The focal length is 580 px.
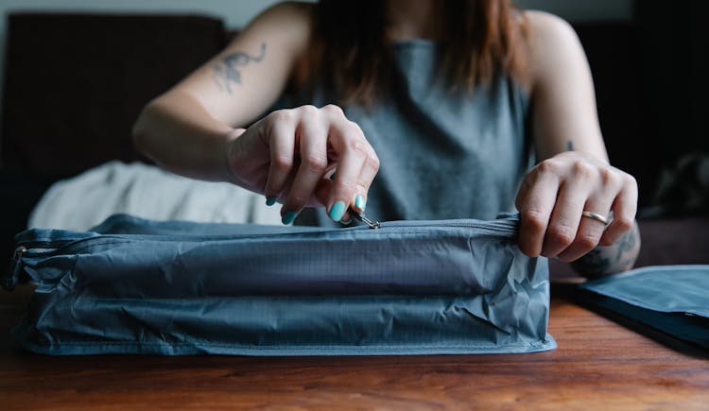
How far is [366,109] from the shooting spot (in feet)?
3.01

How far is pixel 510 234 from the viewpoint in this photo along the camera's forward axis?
0.39 metres

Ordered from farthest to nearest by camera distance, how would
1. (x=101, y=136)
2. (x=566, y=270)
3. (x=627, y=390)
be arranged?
(x=101, y=136)
(x=566, y=270)
(x=627, y=390)

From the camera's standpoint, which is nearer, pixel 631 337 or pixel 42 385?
pixel 42 385

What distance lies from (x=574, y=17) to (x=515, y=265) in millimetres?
2336

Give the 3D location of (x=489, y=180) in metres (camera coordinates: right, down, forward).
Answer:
(0.21, -0.04, 0.90)

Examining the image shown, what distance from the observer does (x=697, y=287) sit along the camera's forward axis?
484 millimetres

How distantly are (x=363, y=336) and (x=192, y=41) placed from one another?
2053mm

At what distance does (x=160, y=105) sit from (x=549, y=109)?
0.55 m

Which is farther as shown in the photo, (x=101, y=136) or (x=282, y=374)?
(x=101, y=136)

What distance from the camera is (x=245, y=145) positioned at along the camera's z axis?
46 cm

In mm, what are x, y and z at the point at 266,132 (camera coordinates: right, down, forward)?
(-65, -54, 427)

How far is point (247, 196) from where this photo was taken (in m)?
1.43

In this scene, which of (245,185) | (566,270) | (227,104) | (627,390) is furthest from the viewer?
(566,270)

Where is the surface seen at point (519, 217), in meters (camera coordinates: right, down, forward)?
(0.11, 0.01, 0.40)

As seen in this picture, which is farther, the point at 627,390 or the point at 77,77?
the point at 77,77

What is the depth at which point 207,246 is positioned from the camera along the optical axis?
0.37 m

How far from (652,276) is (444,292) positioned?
0.90 ft

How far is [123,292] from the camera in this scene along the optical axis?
382 millimetres

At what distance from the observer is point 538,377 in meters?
0.33

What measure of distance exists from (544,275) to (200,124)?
0.40 metres

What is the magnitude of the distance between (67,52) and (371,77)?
5.71 feet

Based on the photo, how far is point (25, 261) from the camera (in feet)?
1.27
